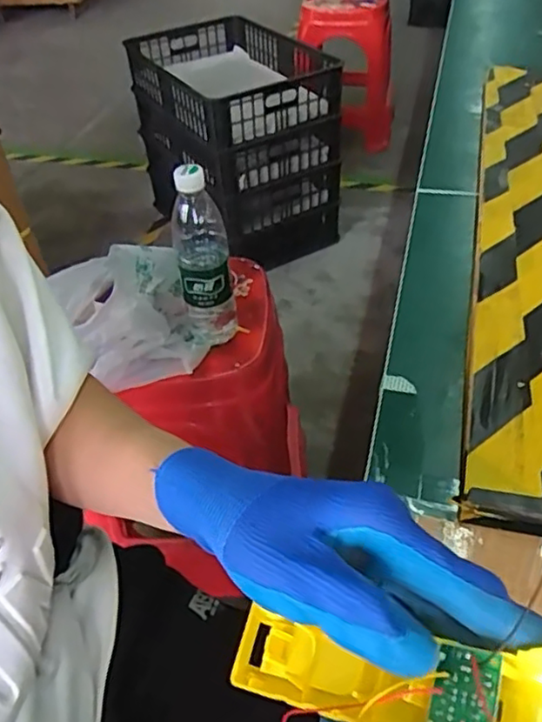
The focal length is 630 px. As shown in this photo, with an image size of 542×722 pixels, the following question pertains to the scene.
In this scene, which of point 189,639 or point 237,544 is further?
point 189,639

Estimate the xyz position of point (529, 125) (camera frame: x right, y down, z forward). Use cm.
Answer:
(31.9, -29.0, 78.5)

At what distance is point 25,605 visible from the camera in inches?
14.26

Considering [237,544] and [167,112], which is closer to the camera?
[237,544]

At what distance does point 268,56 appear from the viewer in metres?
2.04

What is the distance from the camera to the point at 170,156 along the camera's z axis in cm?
198.3

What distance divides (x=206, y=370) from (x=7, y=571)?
462mm

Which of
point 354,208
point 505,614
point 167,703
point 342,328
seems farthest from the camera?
point 354,208

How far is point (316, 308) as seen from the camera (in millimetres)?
1791

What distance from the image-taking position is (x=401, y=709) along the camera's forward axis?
0.816 feet

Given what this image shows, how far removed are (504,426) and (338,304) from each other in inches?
55.11

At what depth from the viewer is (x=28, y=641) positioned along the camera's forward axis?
0.36 metres

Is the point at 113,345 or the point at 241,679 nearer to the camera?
the point at 241,679

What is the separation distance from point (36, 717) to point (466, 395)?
354 mm

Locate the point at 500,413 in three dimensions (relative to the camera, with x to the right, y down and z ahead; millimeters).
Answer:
(160, 37, 440)

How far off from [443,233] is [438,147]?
0.660 ft

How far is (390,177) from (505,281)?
1.97 metres

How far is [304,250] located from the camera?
2067 millimetres

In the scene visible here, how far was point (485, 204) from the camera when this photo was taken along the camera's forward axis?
64.9cm

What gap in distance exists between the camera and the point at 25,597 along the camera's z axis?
1.185 ft

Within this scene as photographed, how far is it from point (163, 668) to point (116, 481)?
16.5 cm

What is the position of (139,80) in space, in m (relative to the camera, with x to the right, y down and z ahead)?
(-0.401, -0.856, 1.923)

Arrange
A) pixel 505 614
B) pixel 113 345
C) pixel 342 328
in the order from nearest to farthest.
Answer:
pixel 505 614
pixel 113 345
pixel 342 328
